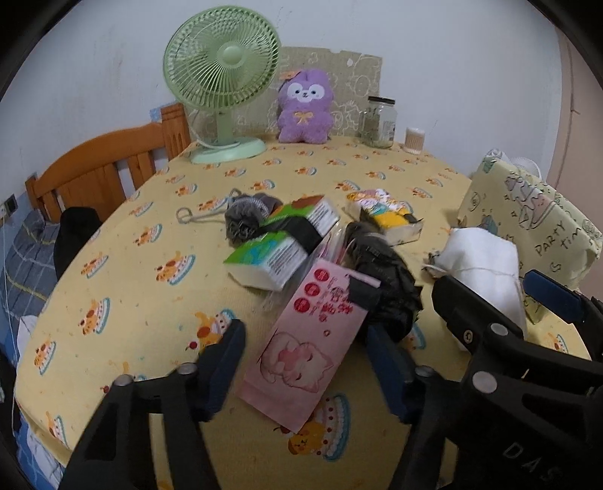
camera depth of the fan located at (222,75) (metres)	0.27
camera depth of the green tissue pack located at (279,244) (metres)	0.13
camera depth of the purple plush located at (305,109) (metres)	0.47
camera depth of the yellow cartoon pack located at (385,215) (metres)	0.20
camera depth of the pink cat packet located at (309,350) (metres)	0.11
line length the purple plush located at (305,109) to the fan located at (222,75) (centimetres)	25
